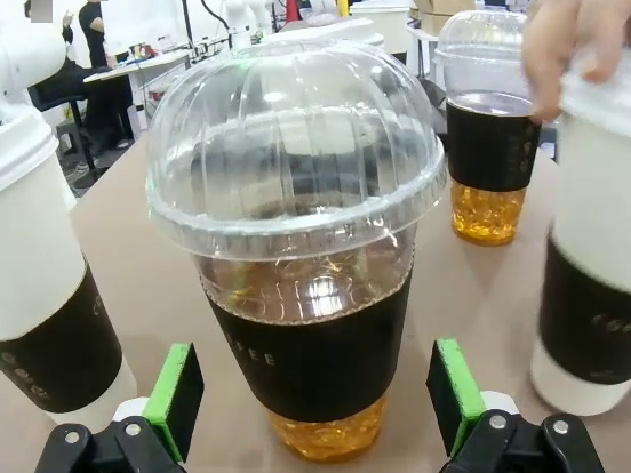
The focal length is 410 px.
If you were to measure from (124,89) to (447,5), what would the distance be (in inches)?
92.95

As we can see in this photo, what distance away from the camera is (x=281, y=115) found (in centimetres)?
8.9

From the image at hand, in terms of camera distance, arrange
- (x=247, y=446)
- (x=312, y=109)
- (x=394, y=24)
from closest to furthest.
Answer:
(x=312, y=109) < (x=247, y=446) < (x=394, y=24)

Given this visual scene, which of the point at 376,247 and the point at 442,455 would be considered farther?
the point at 442,455

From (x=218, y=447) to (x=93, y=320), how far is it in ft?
0.297

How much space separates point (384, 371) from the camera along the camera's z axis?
0.144m

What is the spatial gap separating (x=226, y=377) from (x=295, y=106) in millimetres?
188

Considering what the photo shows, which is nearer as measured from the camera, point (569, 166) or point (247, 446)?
point (569, 166)

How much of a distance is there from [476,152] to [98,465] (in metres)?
0.276

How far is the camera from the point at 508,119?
0.245m

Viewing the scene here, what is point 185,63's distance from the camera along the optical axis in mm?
2389

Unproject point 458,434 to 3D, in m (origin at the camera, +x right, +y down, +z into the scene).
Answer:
(0.038, 0.053, 0.097)

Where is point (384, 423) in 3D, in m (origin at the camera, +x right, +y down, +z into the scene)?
(0.035, 0.096, 0.196)

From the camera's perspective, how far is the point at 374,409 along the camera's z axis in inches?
6.37

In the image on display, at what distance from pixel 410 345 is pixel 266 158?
0.184 meters

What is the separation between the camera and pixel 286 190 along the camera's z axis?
0.297 feet

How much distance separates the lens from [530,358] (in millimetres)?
217

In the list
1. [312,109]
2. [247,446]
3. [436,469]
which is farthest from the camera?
[247,446]

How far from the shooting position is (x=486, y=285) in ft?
0.906

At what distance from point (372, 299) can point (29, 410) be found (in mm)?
246

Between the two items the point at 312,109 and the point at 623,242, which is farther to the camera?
the point at 623,242

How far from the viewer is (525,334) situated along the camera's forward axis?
0.233m

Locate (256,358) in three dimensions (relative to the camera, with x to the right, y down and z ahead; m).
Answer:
(-0.019, 0.038, 0.126)
